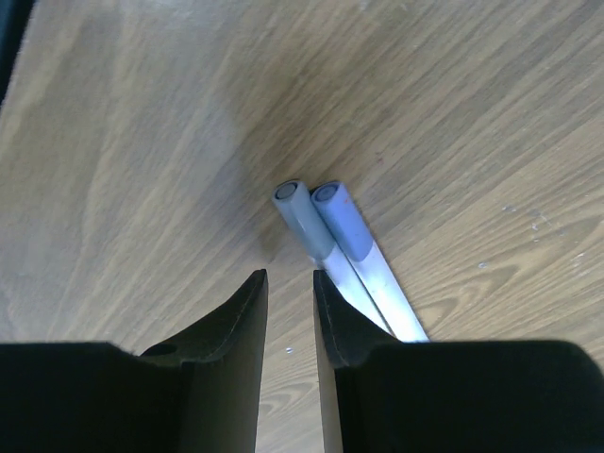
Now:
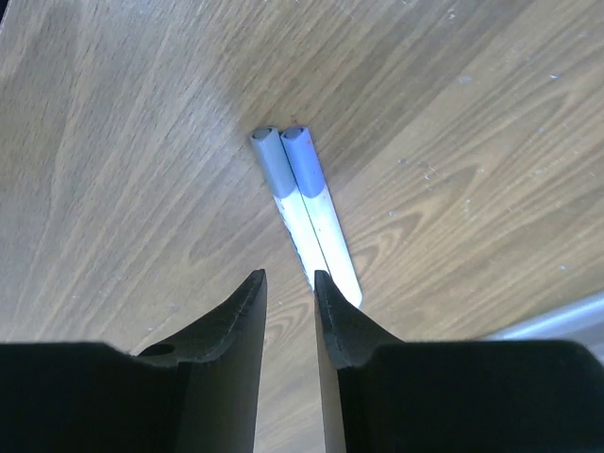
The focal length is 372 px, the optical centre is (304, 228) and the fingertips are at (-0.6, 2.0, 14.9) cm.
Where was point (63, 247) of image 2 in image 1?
[95, 285]
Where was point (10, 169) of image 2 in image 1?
[38, 203]
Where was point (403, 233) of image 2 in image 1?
[492, 286]
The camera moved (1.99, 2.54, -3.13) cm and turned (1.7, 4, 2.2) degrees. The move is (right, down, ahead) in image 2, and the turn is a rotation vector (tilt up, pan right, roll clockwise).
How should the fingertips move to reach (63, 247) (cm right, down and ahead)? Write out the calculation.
Match in image 1: (95, 285)
Lens distortion: small
With the camera's turn undone = (95, 285) rotated by (-1.7, -4, -2.2) degrees = (61, 308)
Disparity in y = 308 - 247 = 61 px
Pixels from centre = 308 - 228 = 80 px
Depth = (focal length * move down - pixels from centre * move ahead) / disparity = (372 * 2.54 - 80 * (-3.13)) / 61 = (944.88 - (-250.4)) / 61 = 1195.28 / 61 = 19.6 cm
Right of the camera = (x - centre x) * depth / focal length = (63 - 304) * 19.6 / 372 = -12.7 cm
Down from the camera = (y - centre y) * depth / focal length = (247 - 228) * 19.6 / 372 = 1.0 cm
Offset = (right, down, depth) - fingertips = (-12.7, 1.0, 19.6) - (-0.6, 2.0, 14.9) = (-12.1, -1.0, 4.7) cm
Between the fingers? no
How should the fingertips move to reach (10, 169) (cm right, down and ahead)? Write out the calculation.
Match in image 1: (38, 203)
Lens distortion: small
With the camera's turn undone = (38, 203) rotated by (-1.7, -4, -2.2) degrees = (-4, 224)
Disparity in y = 224 - 169 = 55 px
Pixels from centre = 224 - 228 = -4 px
Depth = (focal length * move down - pixels from centre * move ahead) / disparity = (372 * 2.54 - (-4) * (-3.13)) / 55 = (944.88 - 12.52) / 55 = 932.36 / 55 = 17.0 cm
Right of the camera ~ -13.7 cm
Down from the camera ~ -2.7 cm
Offset = (right, down, depth) - fingertips = (-13.7, -2.7, 17.0) - (-0.6, 2.0, 14.9) = (-13.1, -4.7, 2.1) cm
Between the fingers? no
